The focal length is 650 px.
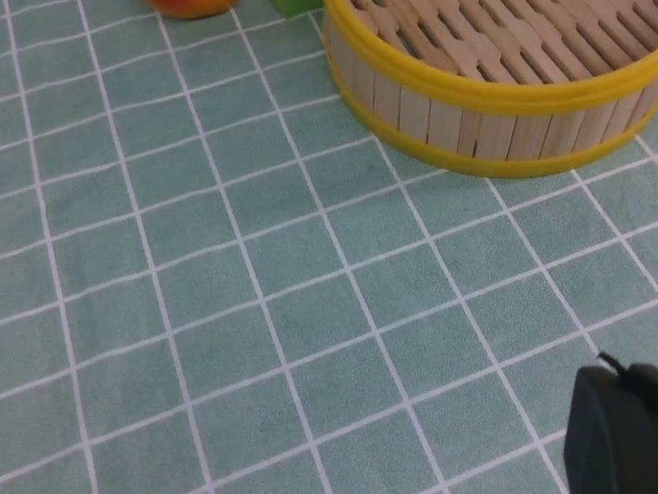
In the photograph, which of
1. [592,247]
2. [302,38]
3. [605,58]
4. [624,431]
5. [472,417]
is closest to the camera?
[624,431]

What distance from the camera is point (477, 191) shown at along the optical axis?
36.7cm

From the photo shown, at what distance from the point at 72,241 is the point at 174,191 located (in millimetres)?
60

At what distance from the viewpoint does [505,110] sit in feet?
1.06

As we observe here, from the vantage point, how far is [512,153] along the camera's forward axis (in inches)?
13.78

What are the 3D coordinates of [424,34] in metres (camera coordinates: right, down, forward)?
(0.058, -0.129, 0.392)

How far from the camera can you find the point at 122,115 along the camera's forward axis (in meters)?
0.41

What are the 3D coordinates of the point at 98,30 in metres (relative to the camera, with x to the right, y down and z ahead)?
(-0.156, -0.146, 0.451)

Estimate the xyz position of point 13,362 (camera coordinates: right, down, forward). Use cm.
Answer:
(-15.5, 5.7, 32.8)

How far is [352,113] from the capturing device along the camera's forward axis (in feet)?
1.31

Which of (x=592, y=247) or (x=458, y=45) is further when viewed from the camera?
(x=458, y=45)

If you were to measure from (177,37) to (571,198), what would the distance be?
0.28 metres

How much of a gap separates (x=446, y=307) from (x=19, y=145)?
27.1 centimetres

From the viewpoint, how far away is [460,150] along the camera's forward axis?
14.03 inches

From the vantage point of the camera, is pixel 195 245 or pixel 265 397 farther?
pixel 195 245

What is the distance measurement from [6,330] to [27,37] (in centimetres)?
21.9

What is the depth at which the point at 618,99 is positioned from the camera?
0.33 m

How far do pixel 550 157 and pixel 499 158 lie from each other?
1.15 inches

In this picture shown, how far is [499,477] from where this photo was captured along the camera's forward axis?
28.5 centimetres

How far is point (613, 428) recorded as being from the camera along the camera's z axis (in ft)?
0.30

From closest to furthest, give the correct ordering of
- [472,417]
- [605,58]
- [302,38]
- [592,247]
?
[472,417] → [592,247] → [605,58] → [302,38]

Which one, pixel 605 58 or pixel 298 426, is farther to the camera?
pixel 605 58

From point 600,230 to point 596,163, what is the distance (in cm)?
4.8
